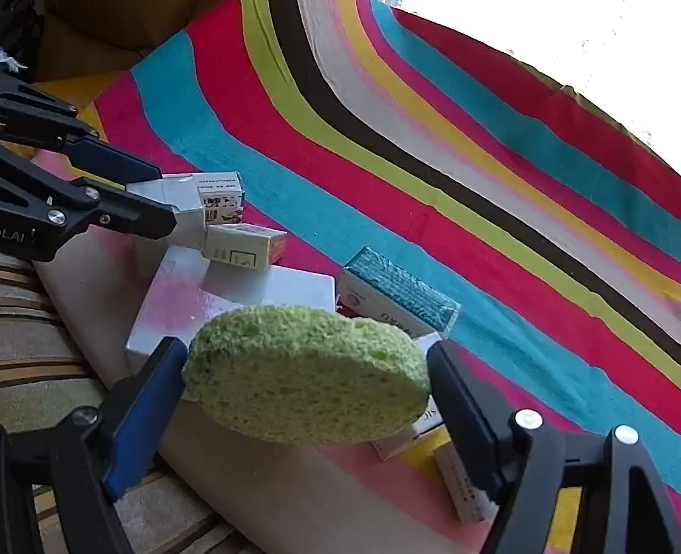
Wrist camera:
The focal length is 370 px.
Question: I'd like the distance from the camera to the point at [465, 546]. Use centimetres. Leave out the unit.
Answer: 14.0

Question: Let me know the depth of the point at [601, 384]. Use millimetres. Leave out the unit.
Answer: 233

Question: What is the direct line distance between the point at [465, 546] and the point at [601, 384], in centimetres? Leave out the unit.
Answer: 17.5

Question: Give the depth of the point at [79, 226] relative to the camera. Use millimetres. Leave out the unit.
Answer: 113

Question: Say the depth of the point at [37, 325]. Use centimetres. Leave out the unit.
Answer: 15.6

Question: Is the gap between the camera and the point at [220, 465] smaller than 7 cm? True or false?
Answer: false

